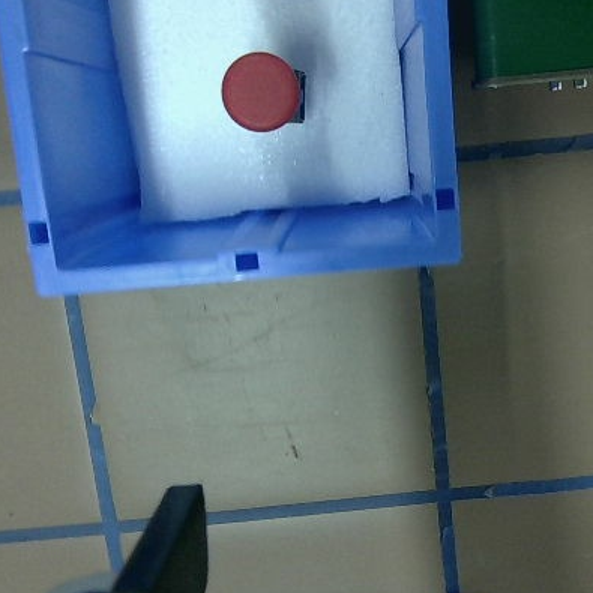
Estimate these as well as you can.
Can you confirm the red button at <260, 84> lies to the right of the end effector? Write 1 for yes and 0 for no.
0
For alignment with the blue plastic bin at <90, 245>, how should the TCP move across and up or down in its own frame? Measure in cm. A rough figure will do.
Left 15 centimeters / up 4 centimeters.
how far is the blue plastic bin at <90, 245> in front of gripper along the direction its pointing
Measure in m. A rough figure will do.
0.19 meters.
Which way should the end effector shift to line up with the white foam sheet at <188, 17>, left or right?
Left.
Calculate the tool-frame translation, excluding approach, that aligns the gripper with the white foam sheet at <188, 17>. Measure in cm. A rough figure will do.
Left 11 centimeters / up 17 centimeters.
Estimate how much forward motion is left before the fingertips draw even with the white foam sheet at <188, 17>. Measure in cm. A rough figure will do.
26 centimeters.
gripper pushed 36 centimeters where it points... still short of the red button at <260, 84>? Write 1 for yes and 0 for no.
0
